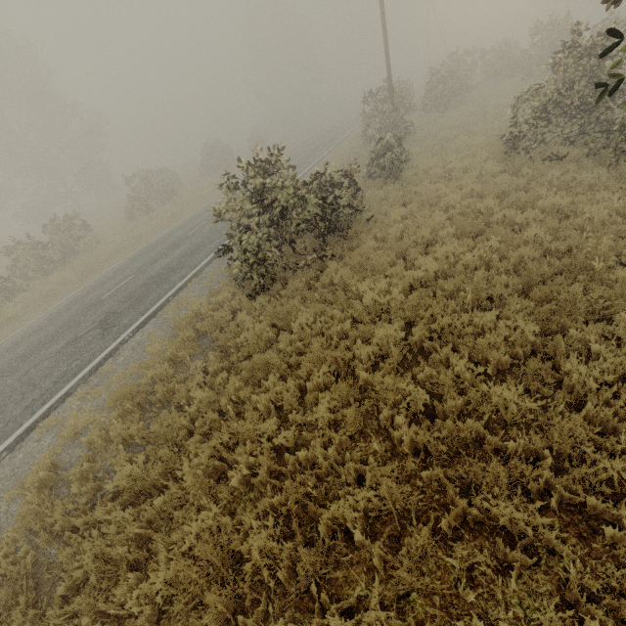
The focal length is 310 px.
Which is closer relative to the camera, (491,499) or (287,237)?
(491,499)

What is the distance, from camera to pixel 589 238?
666cm

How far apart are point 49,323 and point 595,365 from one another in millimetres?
16299

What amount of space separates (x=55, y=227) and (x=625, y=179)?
27954mm

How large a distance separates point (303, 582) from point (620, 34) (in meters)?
6.21

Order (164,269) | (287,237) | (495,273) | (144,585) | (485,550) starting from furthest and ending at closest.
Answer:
(164,269)
(287,237)
(495,273)
(144,585)
(485,550)

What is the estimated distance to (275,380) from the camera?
6.10 metres

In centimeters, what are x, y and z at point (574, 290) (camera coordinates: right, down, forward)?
(434, -36, 519)

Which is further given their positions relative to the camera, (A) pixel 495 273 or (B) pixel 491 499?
(A) pixel 495 273

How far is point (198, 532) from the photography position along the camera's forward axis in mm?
4297

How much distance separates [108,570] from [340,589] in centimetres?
344

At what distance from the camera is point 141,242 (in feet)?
65.7

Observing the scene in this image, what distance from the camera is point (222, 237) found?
14836mm

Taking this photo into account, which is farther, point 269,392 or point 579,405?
point 269,392

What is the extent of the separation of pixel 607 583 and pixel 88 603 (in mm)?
6010

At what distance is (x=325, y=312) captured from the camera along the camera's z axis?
7391mm

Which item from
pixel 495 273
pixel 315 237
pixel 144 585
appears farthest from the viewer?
pixel 315 237

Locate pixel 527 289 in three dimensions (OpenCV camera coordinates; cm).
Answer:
(437, -49, 638)

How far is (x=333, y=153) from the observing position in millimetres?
24656

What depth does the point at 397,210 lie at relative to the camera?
10.7m

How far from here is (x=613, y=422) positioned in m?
3.81
